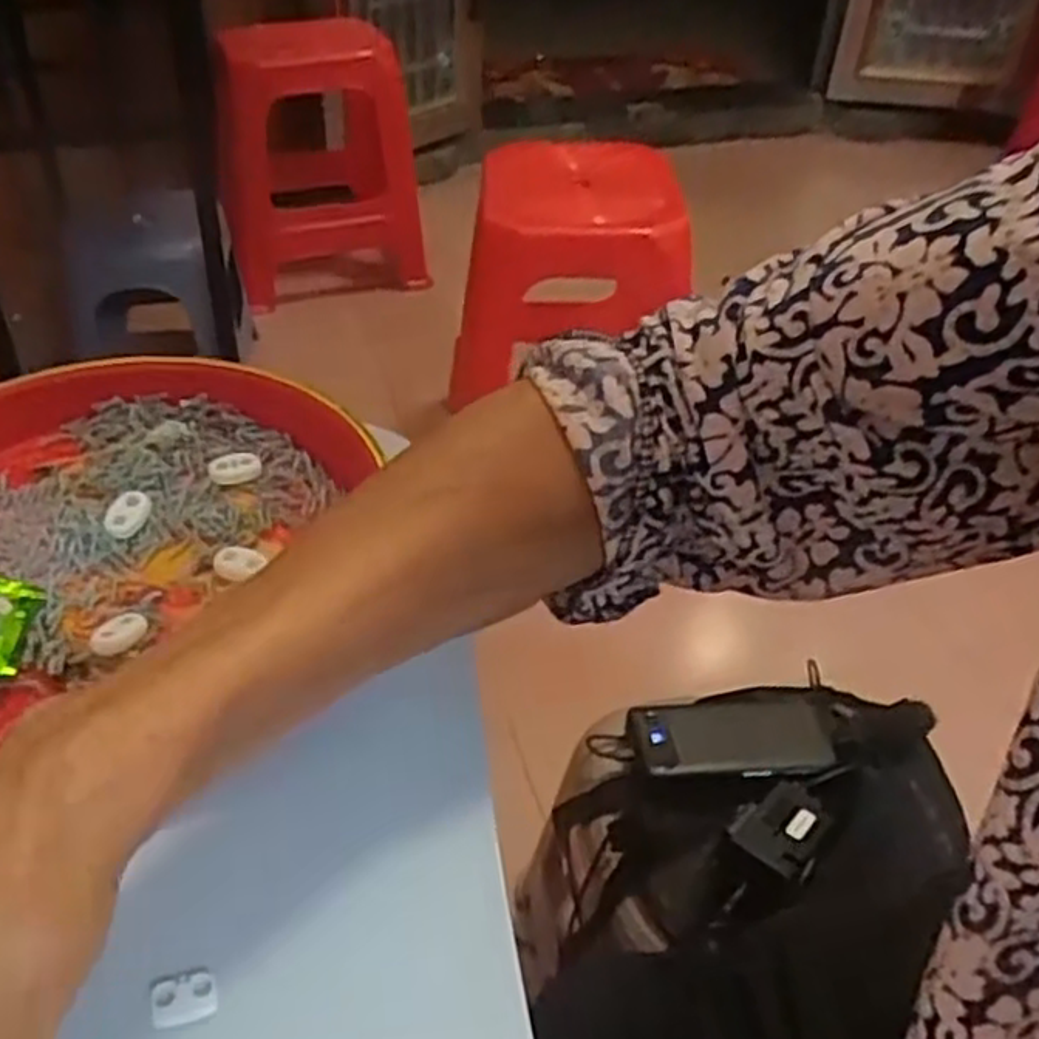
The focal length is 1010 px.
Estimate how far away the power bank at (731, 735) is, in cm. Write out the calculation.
Opposite edges: (630, 741), (830, 731)
Actual size ≈ 16.0 cm
Size in the image = sqrt((830 - 630)^2 + (741 - 731)^2) = 200 px
Depth = focal length * actual size / size in the image = 1010 * 16.0 / 200 = 80.8 cm
